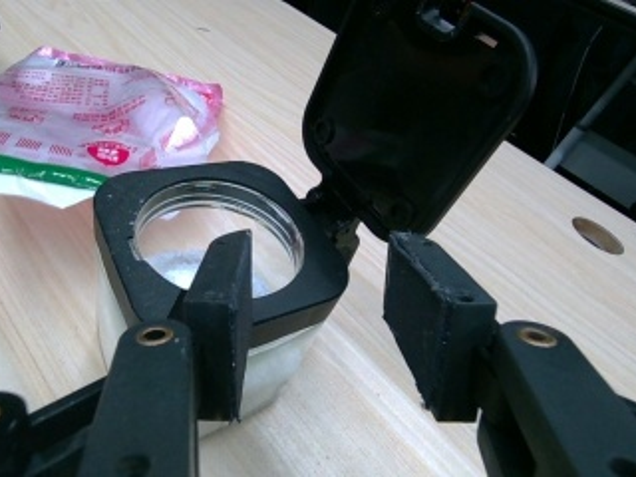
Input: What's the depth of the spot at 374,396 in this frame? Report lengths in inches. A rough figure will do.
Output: 8 in
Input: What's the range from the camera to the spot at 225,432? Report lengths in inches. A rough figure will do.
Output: 7 in
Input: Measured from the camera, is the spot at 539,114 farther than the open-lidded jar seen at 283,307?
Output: yes
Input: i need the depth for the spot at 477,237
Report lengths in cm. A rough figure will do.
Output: 35 cm
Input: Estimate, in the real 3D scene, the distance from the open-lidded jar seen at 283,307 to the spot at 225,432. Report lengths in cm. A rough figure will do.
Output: 8 cm
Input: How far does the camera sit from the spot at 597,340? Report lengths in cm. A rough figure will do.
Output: 31 cm
